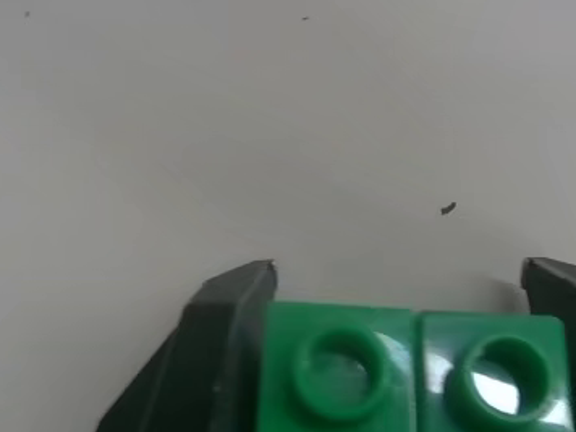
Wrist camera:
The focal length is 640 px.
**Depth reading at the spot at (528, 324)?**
6.9 cm.

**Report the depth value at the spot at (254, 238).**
10.7 cm.

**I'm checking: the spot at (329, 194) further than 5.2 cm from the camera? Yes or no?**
Yes.

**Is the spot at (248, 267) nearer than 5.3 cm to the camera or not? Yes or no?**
No.

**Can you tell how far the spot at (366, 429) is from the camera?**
6.5 cm.

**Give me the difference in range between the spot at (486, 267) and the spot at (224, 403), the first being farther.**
3.5 cm.

